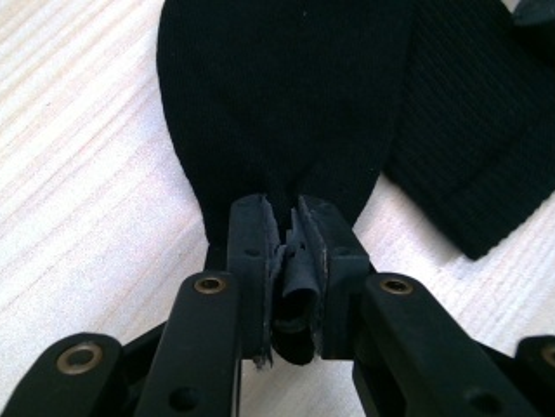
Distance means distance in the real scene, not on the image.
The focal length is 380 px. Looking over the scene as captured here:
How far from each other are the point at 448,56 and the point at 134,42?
0.363 feet

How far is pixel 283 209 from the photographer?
0.331ft

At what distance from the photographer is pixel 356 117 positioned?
0.111m

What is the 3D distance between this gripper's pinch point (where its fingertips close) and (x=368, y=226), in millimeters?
27

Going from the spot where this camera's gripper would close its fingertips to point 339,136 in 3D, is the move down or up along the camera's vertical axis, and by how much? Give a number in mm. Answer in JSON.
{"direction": "up", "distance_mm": 28}

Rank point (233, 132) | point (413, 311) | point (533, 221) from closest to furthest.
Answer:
point (413, 311), point (233, 132), point (533, 221)

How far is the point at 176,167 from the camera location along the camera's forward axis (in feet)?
0.385

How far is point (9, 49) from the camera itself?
0.415ft

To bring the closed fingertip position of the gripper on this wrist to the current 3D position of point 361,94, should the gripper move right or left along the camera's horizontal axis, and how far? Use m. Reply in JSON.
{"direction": "right", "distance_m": 0.024}

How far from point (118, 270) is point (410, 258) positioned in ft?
0.298

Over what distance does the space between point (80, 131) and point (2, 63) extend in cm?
4.0

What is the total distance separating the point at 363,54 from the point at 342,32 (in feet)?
0.034

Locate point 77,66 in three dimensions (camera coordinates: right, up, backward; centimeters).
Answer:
(-7.1, 5.0, -12.7)

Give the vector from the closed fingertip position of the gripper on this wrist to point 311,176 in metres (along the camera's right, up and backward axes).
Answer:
(0.009, 0.016, 0.009)

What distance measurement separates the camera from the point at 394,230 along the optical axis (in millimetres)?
123

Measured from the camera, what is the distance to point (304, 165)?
10.7 centimetres

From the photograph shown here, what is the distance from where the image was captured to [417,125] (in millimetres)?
129

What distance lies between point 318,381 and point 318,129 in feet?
0.240

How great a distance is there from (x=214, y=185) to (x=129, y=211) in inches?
1.38

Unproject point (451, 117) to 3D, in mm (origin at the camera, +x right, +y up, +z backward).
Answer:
(58, 30, -130)

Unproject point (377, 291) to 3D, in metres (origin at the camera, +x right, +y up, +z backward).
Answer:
(0.018, -0.015, -0.070)

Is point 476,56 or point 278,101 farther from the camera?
point 476,56

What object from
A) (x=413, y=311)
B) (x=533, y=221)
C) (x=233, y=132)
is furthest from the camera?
(x=533, y=221)

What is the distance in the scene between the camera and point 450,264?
0.399 ft

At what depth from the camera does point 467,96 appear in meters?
0.132

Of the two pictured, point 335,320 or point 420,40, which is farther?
point 420,40

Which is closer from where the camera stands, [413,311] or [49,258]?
[413,311]
